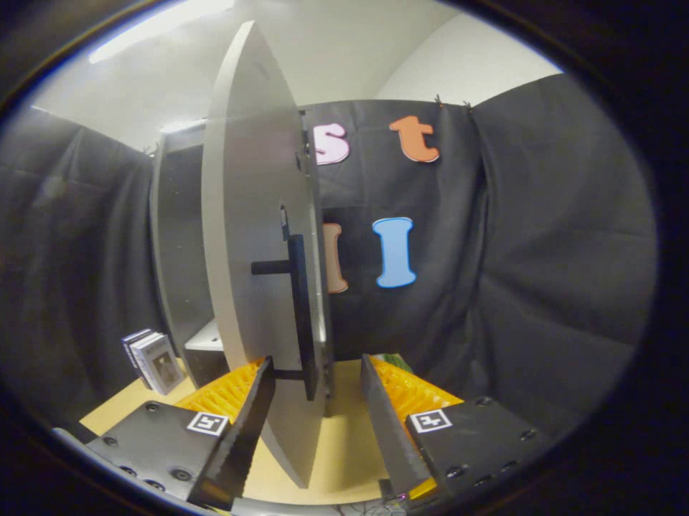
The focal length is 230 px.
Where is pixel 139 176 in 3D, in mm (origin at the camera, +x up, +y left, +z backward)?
(492, 998, -765)

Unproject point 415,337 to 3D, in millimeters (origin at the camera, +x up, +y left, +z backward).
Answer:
(-394, -319, -952)

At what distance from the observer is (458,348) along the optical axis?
92.4cm

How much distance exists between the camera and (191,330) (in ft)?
1.661

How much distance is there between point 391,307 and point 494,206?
638mm

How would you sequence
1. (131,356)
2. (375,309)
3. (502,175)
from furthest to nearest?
(375,309) > (502,175) > (131,356)

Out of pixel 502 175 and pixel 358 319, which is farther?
pixel 358 319

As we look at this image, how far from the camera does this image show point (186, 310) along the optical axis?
1.650ft

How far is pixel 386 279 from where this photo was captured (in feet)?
3.106

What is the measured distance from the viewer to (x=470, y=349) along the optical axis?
0.895 meters

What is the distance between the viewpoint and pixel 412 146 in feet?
2.797

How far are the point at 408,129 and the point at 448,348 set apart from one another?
3.700 feet

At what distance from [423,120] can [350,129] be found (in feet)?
1.091

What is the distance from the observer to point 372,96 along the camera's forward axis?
2.927 feet

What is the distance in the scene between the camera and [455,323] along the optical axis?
0.915m

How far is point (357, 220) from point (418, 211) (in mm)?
251

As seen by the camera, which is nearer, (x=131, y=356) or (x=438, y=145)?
(x=131, y=356)

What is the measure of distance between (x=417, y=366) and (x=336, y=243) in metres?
0.761

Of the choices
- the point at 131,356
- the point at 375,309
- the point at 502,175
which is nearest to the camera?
the point at 131,356

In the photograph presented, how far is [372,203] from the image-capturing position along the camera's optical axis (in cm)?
91.8

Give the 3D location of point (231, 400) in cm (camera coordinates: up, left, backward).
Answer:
(-8.1, 5.4, -8.5)

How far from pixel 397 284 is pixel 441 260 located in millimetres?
215
